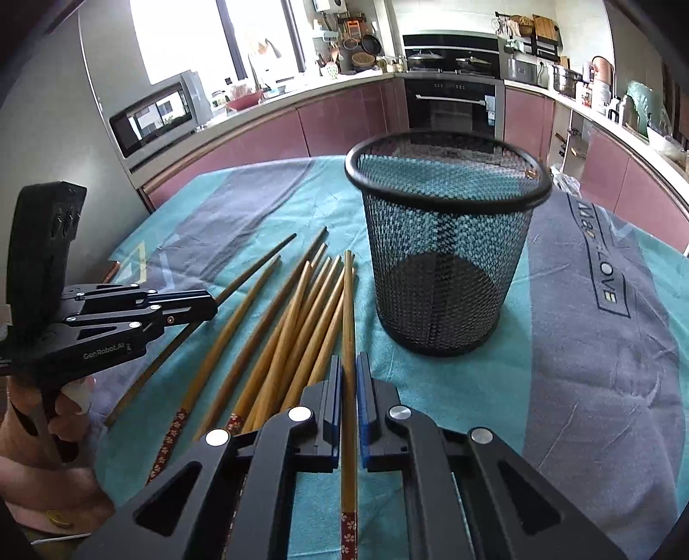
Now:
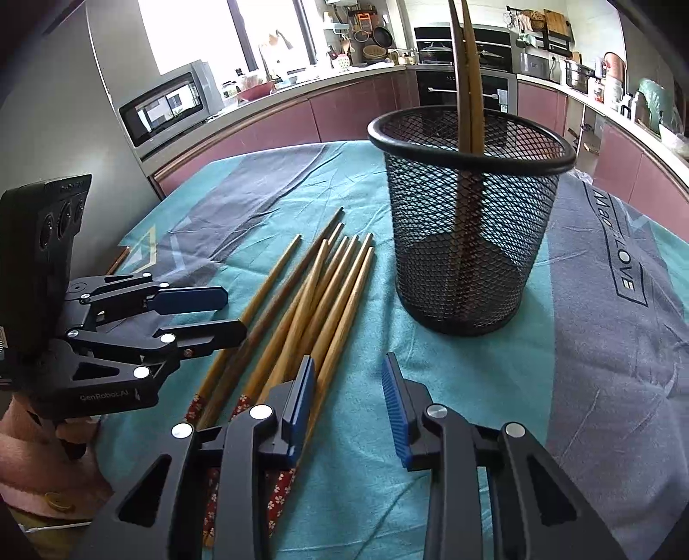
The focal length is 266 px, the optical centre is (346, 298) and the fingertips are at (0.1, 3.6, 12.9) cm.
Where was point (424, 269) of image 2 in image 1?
[401, 294]
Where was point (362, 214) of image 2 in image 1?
[345, 233]
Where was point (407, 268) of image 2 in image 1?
[385, 293]
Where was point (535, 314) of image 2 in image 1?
[513, 332]
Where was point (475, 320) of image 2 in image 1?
[452, 341]
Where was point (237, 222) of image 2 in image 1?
[225, 241]
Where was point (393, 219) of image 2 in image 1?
[371, 248]
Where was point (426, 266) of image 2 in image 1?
[403, 292]
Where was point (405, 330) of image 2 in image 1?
[385, 351]
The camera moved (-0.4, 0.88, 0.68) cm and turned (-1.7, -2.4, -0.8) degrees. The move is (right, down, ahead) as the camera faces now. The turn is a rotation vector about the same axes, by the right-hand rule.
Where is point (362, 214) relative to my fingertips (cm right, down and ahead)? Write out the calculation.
Match in image 1: (345, 233)
Lens distortion: too large to triangulate
Estimated depth ≈ 21.8 cm
Right of the camera ≈ 1.4 cm
Down from the camera ≈ -7.2 cm
From the fingertips = (right, down, depth) - fingertips = (1.4, -7.2, 21.8) - (0.1, 3.6, 12.9) = (1.3, -10.8, 8.9) cm
Would closing now pinch that exact spot? no
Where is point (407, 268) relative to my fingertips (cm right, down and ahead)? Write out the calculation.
Match in image 1: (385, 293)
Lens distortion: small
Corrected for the turn = (385, 293) rotated by (1.7, 2.4, 0.8) degrees = (397, 286)
Disparity in y = 286 - 268 = 18 px
Pixels from centre = 286 - 298 = -12 px
Depth = (focal length * move down - pixels from centre * move ahead) / disparity = (266 * 0.88 - (-12) * 0.68) / 18 = (234.08 - (-8.16)) / 18 = 242.24 / 18 = 13.5 cm
Right of the camera = (x - centre x) * depth / focal length = (407 - 346) * 13.5 / 266 = 3.1 cm
Down from the camera = (y - centre y) * depth / focal length = (268 - 298) * 13.5 / 266 = -1.5 cm
From the fingertips = (right, down, depth) - fingertips = (3.1, -1.5, 13.5) - (0.1, 3.6, 12.9) = (3.0, -5.1, 0.6) cm
Would closing now pinch that exact spot? no
